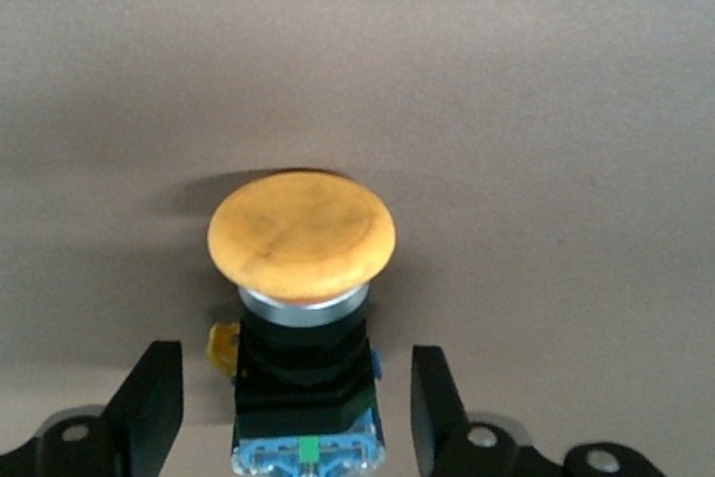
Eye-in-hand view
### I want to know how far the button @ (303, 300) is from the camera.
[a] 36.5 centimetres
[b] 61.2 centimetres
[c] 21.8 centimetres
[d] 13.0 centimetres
d

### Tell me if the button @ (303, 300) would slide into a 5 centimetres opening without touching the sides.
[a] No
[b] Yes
b

